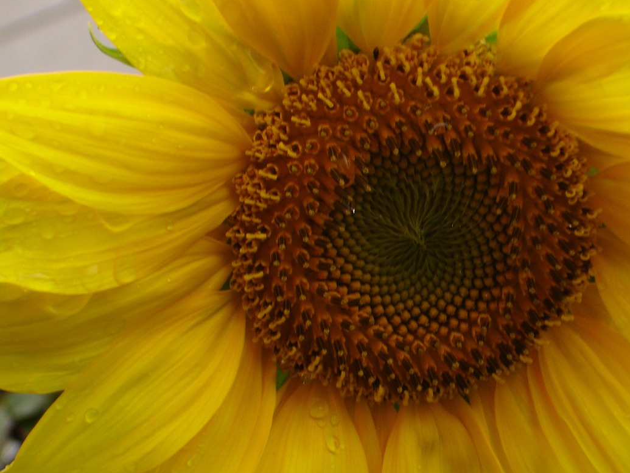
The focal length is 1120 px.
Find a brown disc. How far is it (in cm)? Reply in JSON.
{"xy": [409, 224], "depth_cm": 29.0}
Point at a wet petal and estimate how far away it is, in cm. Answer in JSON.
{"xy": [535, 461], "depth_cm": 28.8}
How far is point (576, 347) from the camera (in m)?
0.291
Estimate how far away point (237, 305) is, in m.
0.286
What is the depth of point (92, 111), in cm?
24.4
